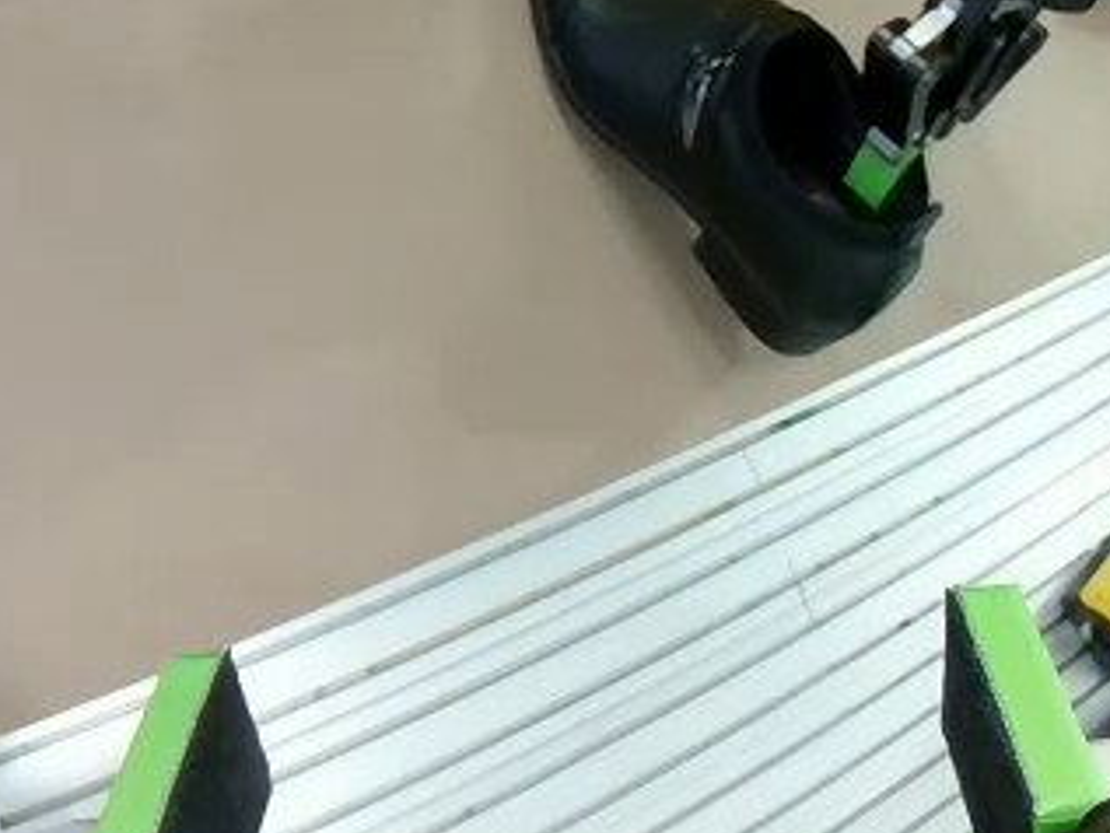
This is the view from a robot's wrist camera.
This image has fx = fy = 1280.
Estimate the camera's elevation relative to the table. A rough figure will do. around 20 inches
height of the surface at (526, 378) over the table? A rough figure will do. around 0 inches
